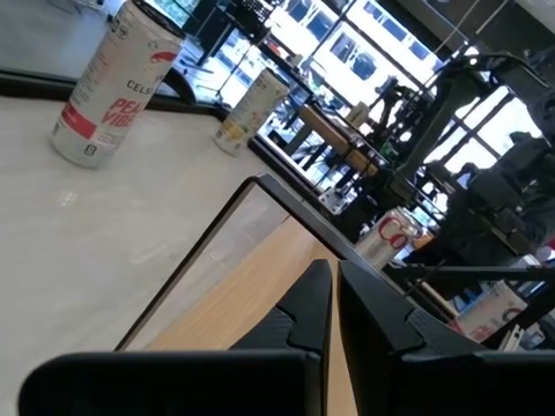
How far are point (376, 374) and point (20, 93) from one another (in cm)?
46.8

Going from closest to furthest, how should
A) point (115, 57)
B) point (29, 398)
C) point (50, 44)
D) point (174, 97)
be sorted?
point (29, 398), point (115, 57), point (174, 97), point (50, 44)

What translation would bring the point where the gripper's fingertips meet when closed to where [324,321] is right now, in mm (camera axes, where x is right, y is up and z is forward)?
(-8, -1, -41)

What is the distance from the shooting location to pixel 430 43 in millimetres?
3002

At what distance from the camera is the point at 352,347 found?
8.4 centimetres

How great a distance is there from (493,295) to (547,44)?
3163 mm

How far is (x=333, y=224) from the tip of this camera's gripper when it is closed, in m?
0.697

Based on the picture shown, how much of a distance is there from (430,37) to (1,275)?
3419 mm

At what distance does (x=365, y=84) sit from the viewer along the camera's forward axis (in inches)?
120.83

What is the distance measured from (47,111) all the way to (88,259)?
0.210 metres

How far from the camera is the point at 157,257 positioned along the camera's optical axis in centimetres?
37.2

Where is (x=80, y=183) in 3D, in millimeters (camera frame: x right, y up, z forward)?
(-193, 24, 378)

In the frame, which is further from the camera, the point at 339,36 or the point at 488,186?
the point at 339,36

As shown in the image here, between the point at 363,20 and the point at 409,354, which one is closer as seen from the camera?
the point at 409,354

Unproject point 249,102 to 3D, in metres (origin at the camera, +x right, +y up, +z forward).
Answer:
(-0.047, 0.179, 0.639)

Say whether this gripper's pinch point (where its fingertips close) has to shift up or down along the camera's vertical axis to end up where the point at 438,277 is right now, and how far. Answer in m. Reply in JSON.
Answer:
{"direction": "down", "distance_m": 0.123}

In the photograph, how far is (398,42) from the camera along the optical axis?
297.8 centimetres

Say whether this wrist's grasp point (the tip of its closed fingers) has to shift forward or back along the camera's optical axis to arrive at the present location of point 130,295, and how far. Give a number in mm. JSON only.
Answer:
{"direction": "forward", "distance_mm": 207}

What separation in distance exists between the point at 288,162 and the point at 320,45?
8.490 feet

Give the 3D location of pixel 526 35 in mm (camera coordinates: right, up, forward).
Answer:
(1980, 1374, 2849)

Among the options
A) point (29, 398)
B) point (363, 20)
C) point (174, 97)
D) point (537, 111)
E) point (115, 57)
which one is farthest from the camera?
point (363, 20)

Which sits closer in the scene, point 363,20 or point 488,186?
point 488,186

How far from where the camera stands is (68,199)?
1.156 ft

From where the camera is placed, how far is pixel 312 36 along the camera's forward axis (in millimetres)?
3086

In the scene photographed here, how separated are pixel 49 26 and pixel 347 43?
2104 millimetres

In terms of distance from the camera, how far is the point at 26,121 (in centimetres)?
39.2

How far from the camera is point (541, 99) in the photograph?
1.709 feet
